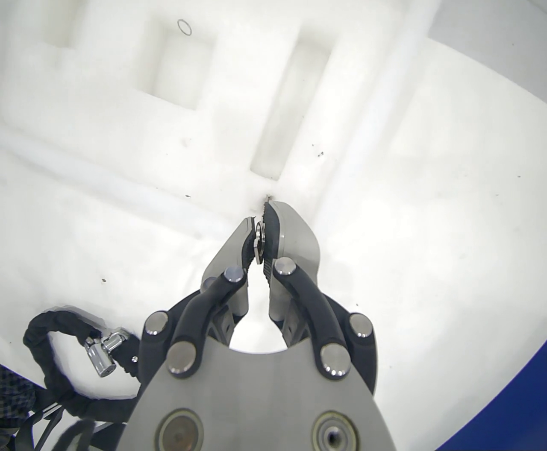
Measured from the camera, the closer of the white foam block at pixel column 107, row 98 and the small metal key at pixel column 258, row 239 is the small metal key.
Measured from the camera, the farther of the surface at column 452, row 174 and the surface at column 239, row 256 is the surface at column 452, row 174.
Measured point to point, the surface at column 367, row 251 and the small metal key at pixel column 258, row 239 are 13.1 cm apart.
The camera is separated from the surface at column 367, row 251 by 19.6 cm.
The 3D distance between the white foam block at pixel column 107, row 98 and the surface at column 452, row 174 comes to 28.6 cm.
From the surface at column 198, row 122 to the surface at column 188, row 37 it is 5.6 cm.
